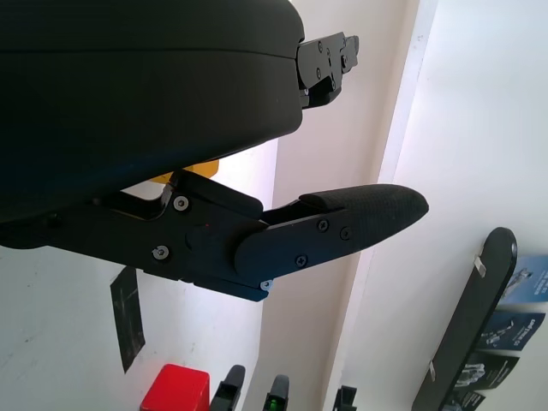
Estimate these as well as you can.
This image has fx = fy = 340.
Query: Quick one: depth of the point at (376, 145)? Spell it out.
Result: Ninety-three centimetres
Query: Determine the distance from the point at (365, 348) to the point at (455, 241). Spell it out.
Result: Fifty-four centimetres
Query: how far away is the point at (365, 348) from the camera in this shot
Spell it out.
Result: One hundred twenty-seven centimetres
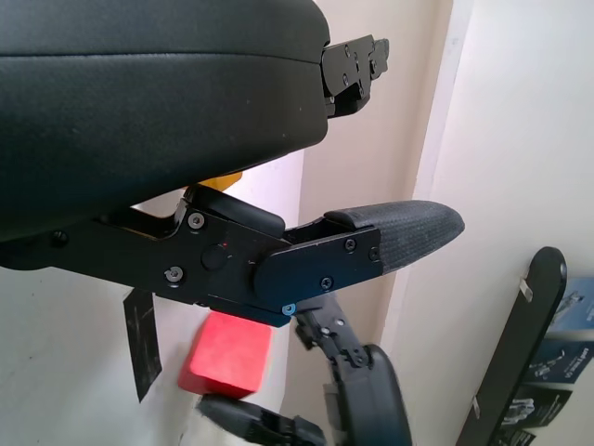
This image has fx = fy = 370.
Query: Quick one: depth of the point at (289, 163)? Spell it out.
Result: Sixty-two centimetres
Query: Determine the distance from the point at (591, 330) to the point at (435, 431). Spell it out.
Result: Sixty-five centimetres
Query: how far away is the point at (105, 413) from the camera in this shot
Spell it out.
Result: Twenty centimetres
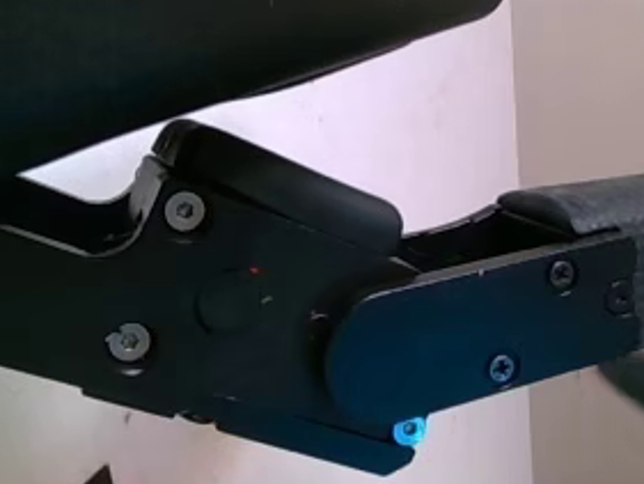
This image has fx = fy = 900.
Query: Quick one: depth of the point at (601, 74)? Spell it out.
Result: Ninety centimetres
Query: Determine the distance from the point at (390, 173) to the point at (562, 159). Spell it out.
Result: Fifty-seven centimetres
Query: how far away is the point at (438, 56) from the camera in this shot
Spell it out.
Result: Fifty-two centimetres
